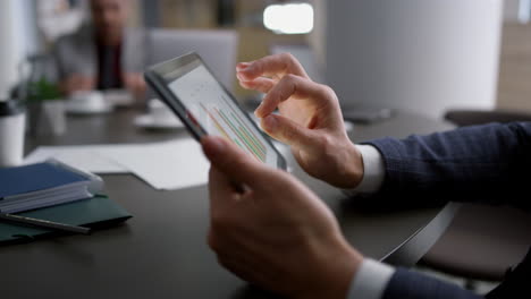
the white shirt cuff at <370, 171> or the tablet computer at <209, 107> nearer camera: tablet computer
the white shirt cuff at <370, 171> to the tablet computer at <209, 107> straight line (mm): 297
